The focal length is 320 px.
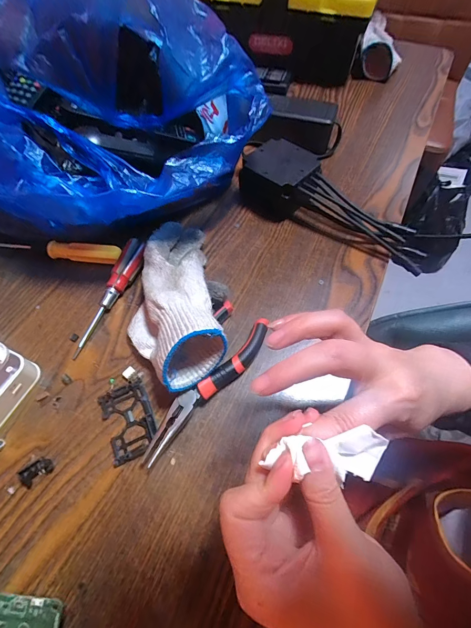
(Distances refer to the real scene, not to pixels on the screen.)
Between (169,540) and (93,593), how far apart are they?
5.7cm

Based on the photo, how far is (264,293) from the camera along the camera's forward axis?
1.122ft

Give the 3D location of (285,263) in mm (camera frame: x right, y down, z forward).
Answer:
(57, -57, 363)

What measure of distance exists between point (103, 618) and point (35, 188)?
336mm

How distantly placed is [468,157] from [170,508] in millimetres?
1578

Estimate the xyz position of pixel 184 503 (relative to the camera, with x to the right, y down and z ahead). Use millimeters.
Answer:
(-40, 146, 246)

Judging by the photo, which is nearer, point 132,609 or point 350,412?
point 350,412

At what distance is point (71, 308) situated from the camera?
0.34 metres

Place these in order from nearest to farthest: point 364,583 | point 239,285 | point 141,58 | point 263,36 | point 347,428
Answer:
point 364,583
point 347,428
point 239,285
point 141,58
point 263,36

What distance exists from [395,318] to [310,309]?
25.6 centimetres

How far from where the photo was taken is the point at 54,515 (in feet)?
0.80

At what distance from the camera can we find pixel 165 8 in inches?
11.52

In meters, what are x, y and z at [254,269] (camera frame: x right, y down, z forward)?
(0.021, -0.050, 0.361)

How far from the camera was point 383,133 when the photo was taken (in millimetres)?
468

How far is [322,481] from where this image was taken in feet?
0.49

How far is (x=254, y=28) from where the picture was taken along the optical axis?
0.52 meters

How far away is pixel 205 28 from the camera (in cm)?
30.8

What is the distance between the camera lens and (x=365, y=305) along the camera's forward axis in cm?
33.3

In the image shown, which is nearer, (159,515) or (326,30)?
(159,515)

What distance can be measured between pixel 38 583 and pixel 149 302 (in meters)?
0.22

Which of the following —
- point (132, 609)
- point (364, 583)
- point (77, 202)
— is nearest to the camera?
point (364, 583)

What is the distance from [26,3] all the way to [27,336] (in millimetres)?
304
